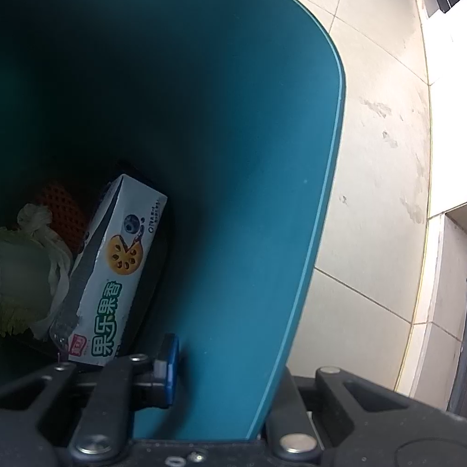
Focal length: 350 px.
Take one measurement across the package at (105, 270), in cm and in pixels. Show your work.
Physical size ~ 5.6 cm
Edges: (76, 259), (138, 282)
Apparent size = sqrt((138 - 76)**2 + (282 - 259)**2) = 66 px
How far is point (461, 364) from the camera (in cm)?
39.4
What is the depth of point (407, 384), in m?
0.388
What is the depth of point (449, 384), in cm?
39.0
